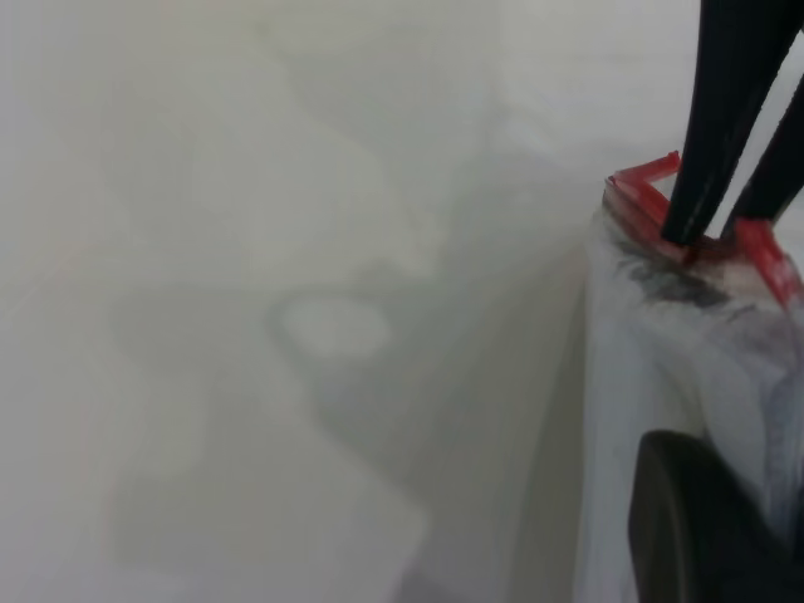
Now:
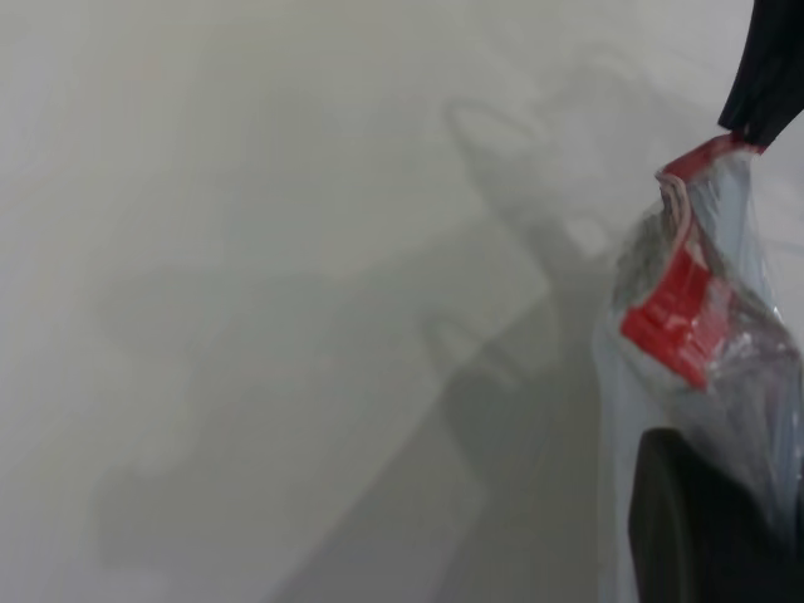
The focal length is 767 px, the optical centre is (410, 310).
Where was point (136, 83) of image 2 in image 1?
out of view
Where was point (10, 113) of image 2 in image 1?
out of view
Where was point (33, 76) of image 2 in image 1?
out of view
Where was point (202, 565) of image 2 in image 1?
out of view
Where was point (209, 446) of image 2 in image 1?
out of view
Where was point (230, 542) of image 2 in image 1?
out of view
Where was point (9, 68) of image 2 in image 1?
out of view
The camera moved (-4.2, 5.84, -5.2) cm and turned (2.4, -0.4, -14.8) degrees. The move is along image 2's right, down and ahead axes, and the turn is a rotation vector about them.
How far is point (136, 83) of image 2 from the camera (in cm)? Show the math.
In image 1: out of view, so can't triangulate
Estimated depth ≈ 26.0 cm
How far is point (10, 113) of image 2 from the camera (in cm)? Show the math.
In image 1: out of view, so can't triangulate
Estimated depth ≈ 24.5 cm
